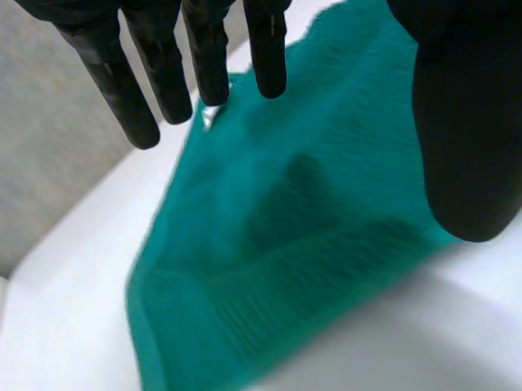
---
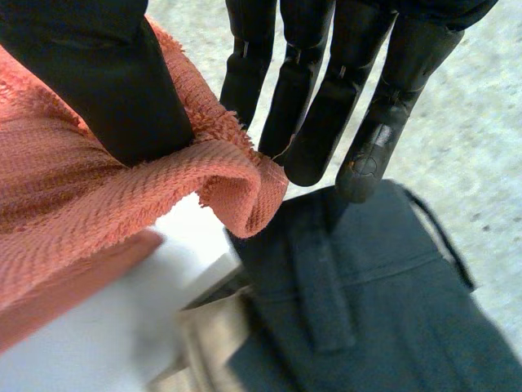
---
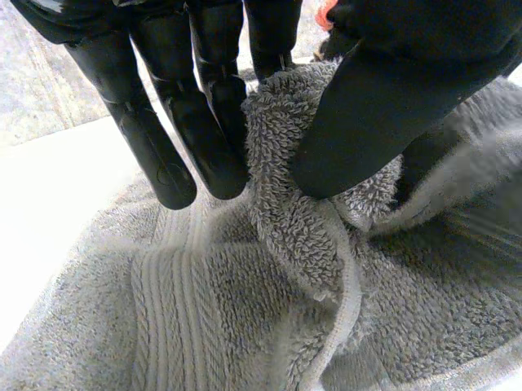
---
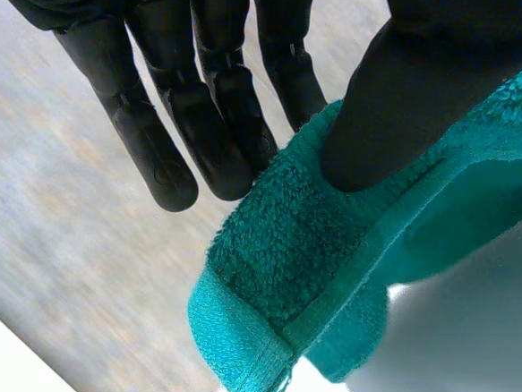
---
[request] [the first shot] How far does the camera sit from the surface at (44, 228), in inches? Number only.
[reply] 21.2
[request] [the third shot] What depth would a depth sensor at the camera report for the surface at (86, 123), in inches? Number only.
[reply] 24.8
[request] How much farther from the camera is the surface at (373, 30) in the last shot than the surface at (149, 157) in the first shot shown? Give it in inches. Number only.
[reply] 5.3
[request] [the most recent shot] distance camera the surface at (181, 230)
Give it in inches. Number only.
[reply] 22.8
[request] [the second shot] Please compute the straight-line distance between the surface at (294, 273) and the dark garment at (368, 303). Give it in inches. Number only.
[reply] 1.1
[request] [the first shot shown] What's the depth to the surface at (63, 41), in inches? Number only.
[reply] 19.2
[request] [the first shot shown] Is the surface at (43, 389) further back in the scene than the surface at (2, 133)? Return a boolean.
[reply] false
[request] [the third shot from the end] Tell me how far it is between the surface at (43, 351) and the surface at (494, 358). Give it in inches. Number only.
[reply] 6.8
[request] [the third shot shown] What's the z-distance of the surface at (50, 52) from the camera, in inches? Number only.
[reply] 22.1
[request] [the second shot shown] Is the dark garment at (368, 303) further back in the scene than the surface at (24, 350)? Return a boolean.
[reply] false
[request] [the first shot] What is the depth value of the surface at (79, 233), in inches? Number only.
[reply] 18.0
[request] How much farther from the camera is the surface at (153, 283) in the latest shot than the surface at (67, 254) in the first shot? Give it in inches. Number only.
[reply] 5.5
